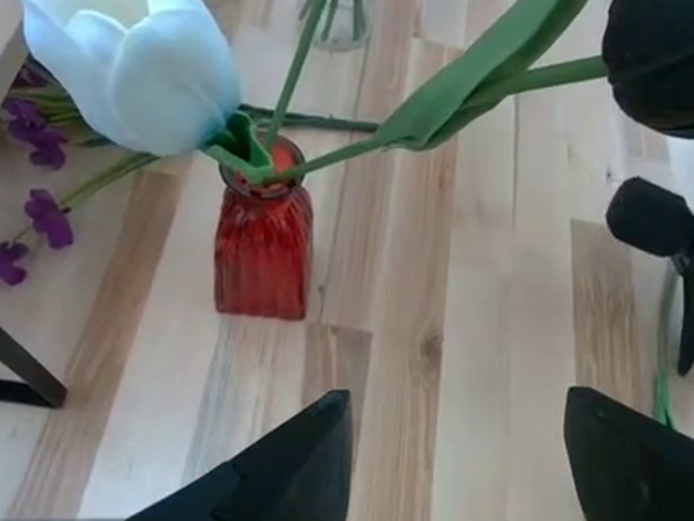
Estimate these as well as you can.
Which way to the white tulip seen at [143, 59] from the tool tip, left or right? left
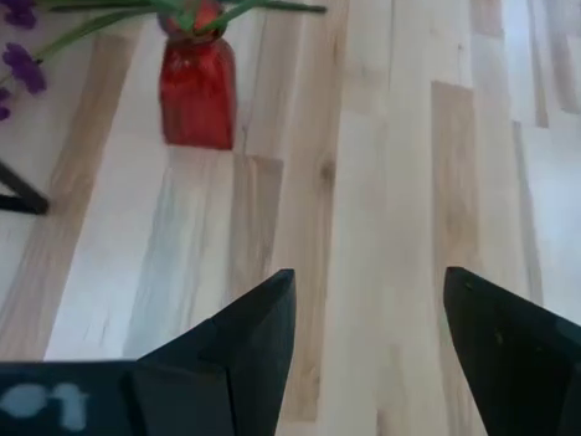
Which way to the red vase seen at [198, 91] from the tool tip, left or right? left
